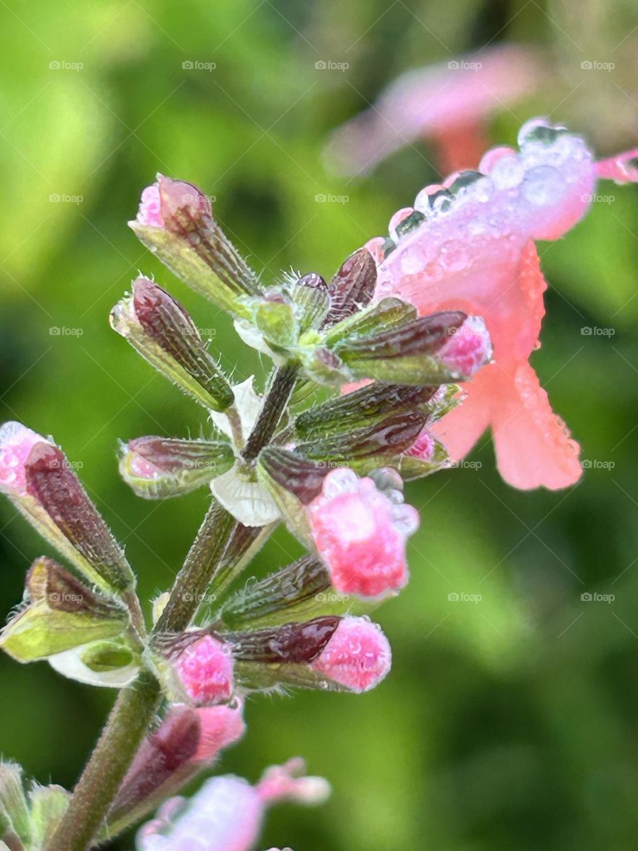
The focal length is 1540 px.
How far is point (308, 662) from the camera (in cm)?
9.0
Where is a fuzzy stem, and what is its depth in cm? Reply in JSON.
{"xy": [197, 569], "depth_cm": 9.1}
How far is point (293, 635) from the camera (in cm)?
9.0
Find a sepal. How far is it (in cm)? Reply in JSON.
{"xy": [193, 244], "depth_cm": 9.2}
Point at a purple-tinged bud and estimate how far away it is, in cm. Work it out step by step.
Position in the image: (75, 517)
Edge pixels: (32, 447), (121, 590)
Span in pixels = √((121 − 32)² + (590 − 447)²) = 168 px
Physical span ≈ 1.0 cm
Depth = focal length × physical span ÷ span in pixels = 1540 × 1.0 ÷ 168 = 9.2 cm
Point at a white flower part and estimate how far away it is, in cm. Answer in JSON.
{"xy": [88, 675], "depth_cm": 9.4}
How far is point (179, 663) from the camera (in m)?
0.09
